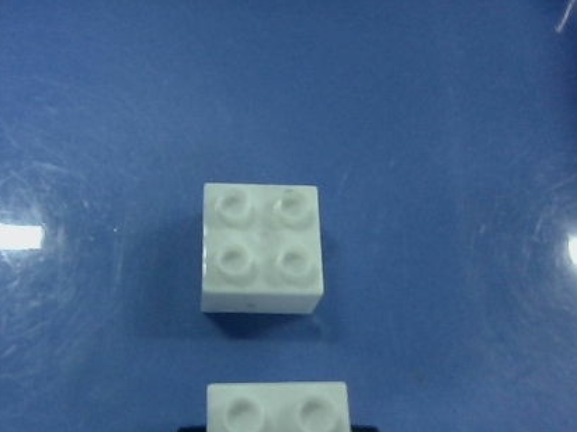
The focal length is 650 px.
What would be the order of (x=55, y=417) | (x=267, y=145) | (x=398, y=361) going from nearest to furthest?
(x=55, y=417) < (x=398, y=361) < (x=267, y=145)

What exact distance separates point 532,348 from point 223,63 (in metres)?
0.132

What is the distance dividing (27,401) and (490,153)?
6.39 inches

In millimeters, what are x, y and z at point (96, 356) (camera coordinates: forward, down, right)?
(175, 39, -53)

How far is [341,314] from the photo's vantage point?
191 mm

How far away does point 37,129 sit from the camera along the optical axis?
0.201 m

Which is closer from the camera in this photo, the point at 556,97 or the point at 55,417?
the point at 55,417

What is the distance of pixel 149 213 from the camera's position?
0.640ft

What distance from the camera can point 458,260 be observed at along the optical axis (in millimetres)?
205

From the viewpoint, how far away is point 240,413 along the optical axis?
0.476 feet

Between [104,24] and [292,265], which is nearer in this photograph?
[292,265]

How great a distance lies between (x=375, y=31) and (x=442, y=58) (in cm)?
2.5

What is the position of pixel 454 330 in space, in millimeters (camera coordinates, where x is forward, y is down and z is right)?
(195, 33, 48)

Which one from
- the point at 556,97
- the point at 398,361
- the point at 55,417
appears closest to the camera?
the point at 55,417

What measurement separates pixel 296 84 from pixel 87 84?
0.228 feet

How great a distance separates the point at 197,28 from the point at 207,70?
0.059 feet

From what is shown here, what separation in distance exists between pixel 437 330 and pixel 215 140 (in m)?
0.089

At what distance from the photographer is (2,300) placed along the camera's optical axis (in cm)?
17.8

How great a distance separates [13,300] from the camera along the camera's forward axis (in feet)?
0.584

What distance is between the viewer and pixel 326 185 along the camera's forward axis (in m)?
0.208

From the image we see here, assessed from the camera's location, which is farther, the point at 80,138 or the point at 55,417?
the point at 80,138

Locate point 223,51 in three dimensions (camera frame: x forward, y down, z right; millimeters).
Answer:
(224, -56, -22)

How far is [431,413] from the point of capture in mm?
184
